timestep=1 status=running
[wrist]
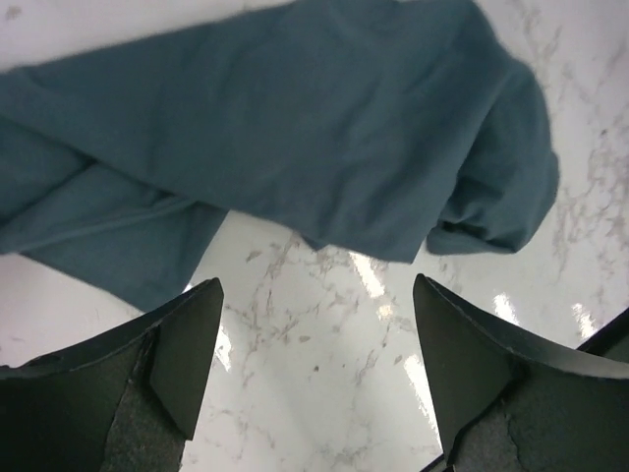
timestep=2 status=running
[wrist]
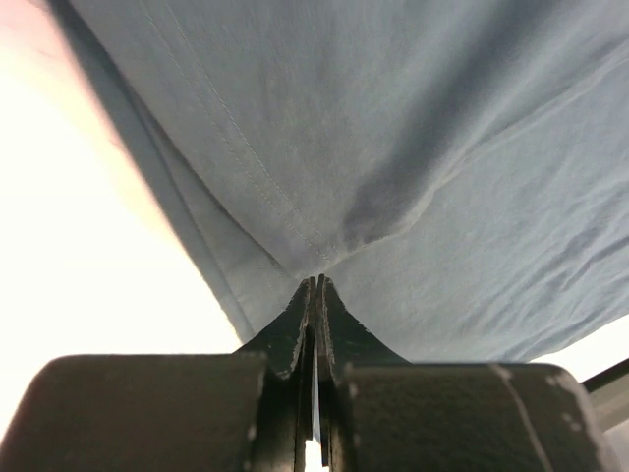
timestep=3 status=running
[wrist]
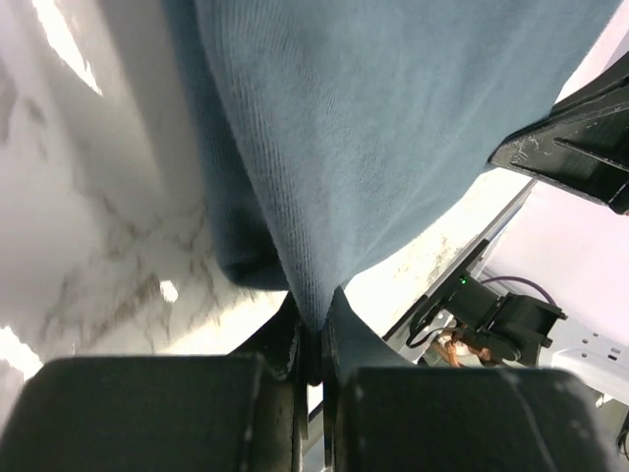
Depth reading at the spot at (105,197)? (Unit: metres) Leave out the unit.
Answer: 0.075
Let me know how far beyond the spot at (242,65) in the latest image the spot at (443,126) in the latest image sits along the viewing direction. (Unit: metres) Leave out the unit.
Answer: 0.074
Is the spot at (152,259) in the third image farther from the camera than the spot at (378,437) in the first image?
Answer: No
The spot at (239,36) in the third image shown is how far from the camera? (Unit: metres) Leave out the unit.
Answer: 0.068
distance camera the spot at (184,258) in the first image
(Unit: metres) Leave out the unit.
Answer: 0.304
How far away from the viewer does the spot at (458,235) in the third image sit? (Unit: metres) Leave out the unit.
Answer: 0.420
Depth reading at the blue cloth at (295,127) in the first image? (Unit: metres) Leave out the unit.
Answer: 0.303
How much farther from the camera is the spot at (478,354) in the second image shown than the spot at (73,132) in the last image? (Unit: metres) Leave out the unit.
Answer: 0.209
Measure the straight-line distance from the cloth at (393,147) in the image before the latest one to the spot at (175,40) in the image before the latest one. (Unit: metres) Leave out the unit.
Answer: 0.090
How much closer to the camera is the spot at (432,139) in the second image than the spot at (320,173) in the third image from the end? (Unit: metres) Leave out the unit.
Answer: 0.140
